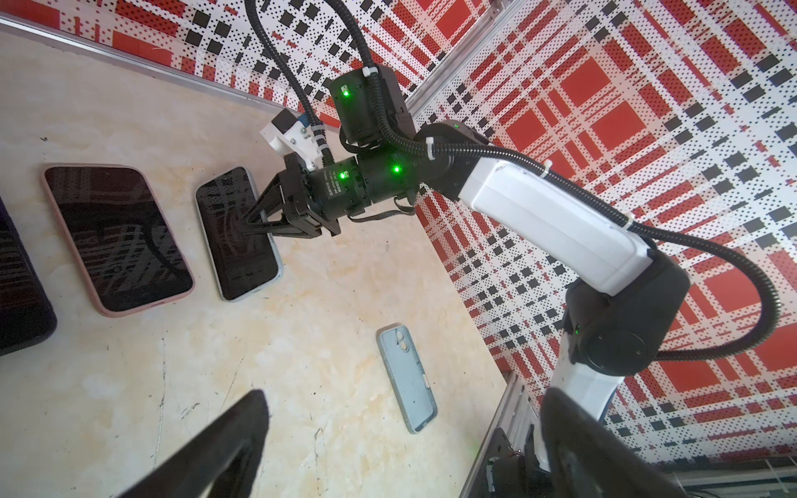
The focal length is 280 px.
[request] does the phone case at pixel (x=397, y=348) fall within 0.2m of gripper tips
Reply YES or NO.
[reply] NO
